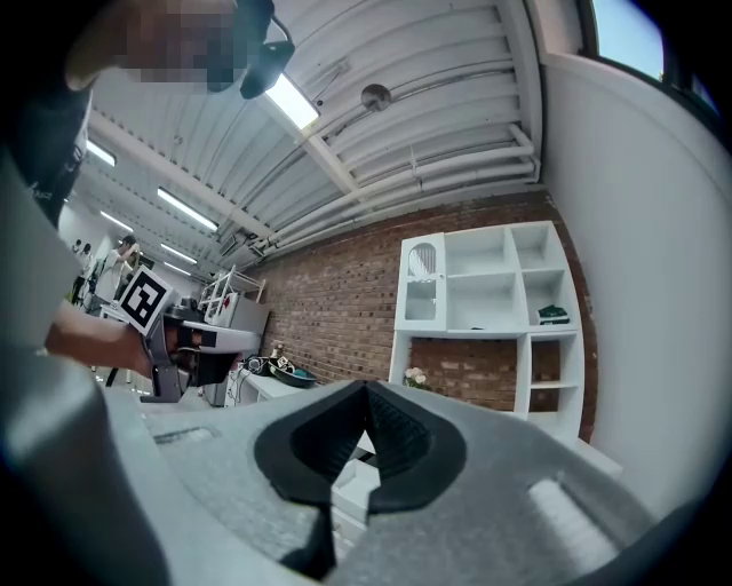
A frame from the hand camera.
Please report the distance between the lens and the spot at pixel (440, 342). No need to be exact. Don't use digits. One hundred seventeen centimetres.
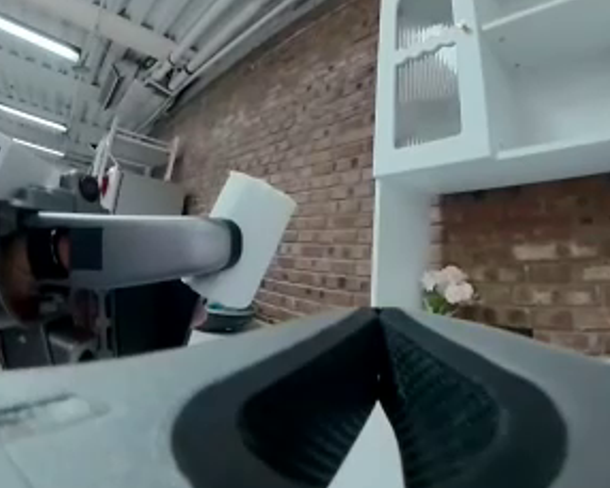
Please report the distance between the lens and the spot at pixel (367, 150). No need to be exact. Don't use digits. One hundred twenty-five centimetres.
